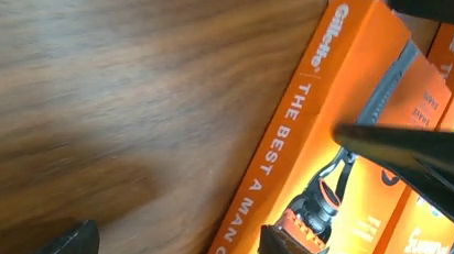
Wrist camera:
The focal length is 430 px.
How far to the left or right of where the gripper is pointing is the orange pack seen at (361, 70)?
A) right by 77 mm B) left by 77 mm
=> A) right by 77 mm
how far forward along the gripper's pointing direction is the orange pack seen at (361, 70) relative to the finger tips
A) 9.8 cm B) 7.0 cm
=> B) 7.0 cm
